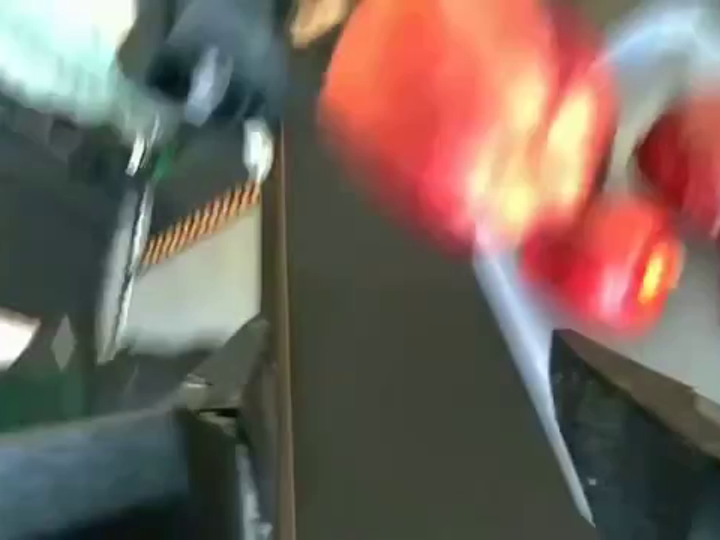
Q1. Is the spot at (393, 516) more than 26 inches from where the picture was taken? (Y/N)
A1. N

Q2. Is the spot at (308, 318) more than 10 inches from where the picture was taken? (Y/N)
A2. Y

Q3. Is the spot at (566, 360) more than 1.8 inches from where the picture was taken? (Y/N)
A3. Y

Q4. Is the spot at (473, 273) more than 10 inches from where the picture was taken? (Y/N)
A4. Y

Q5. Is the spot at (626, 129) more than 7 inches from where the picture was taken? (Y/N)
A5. Y

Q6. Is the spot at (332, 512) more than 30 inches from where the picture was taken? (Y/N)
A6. N

